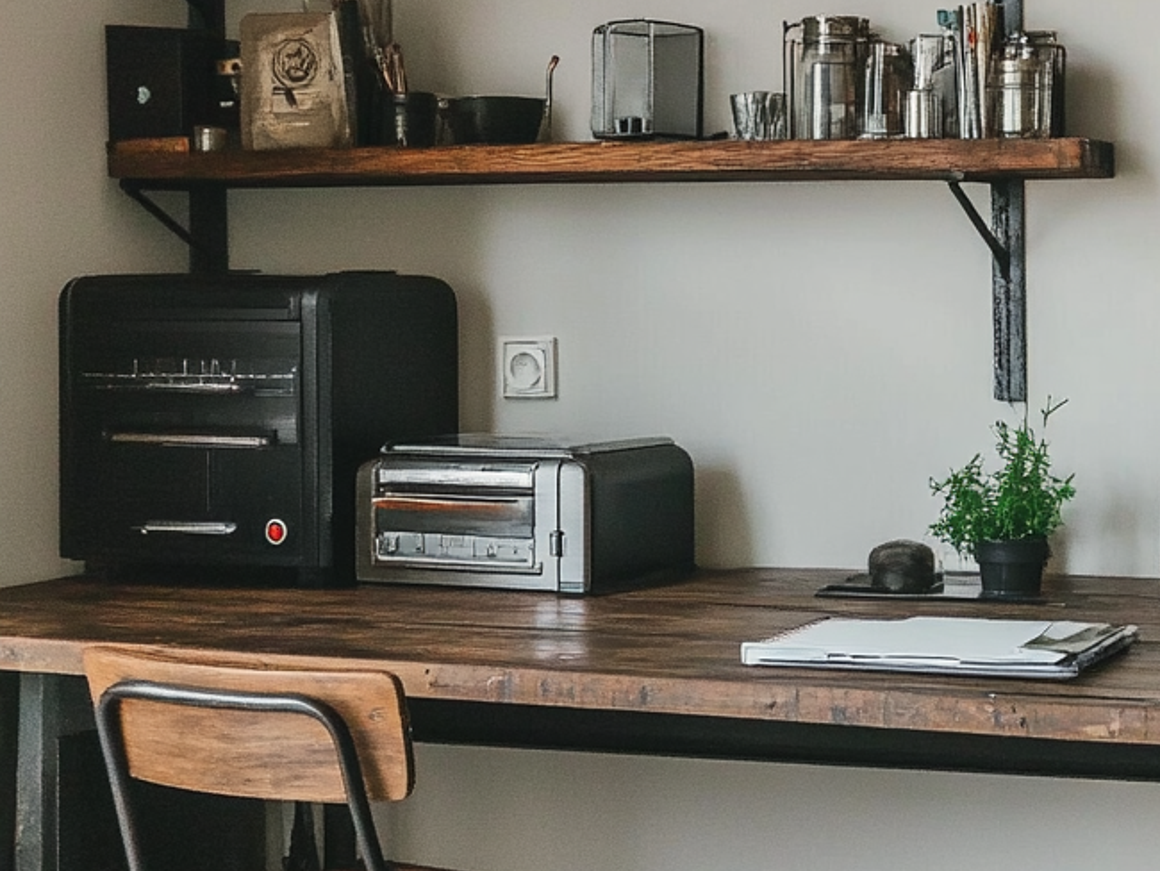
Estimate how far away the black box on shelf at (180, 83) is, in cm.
363.5
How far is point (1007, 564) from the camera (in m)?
3.129
